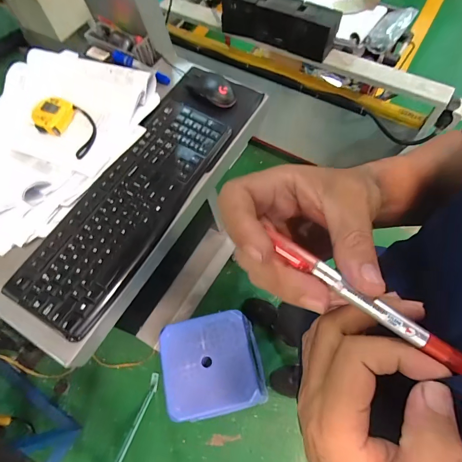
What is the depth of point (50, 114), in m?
0.571
